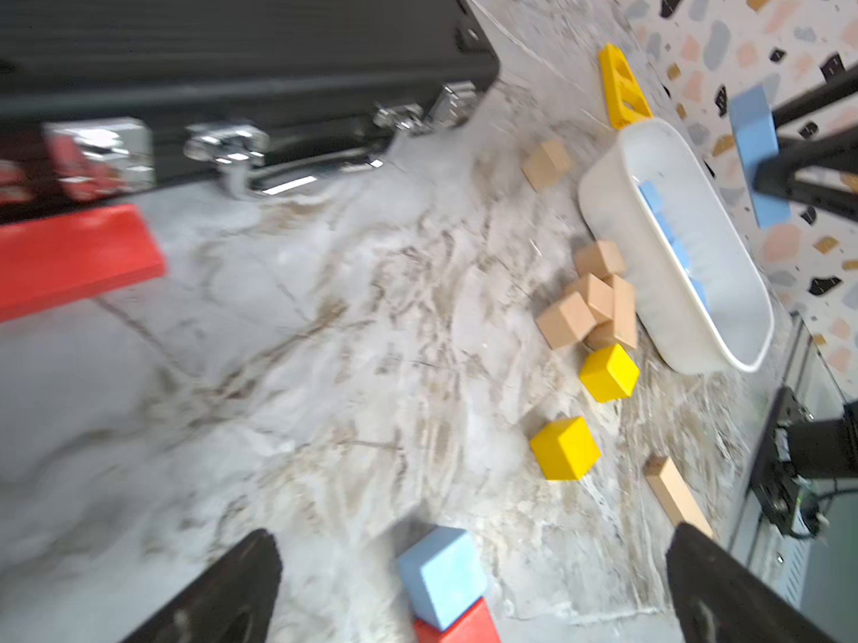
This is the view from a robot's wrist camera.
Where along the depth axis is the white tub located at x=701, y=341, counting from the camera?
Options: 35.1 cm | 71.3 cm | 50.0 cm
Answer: 35.1 cm
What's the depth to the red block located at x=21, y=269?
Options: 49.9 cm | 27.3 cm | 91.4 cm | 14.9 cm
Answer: 14.9 cm
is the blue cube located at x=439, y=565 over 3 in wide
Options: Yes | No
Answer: No
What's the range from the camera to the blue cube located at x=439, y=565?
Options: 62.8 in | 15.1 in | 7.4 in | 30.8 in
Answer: 7.4 in
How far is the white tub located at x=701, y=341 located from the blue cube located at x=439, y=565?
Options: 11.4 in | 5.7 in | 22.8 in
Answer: 11.4 in
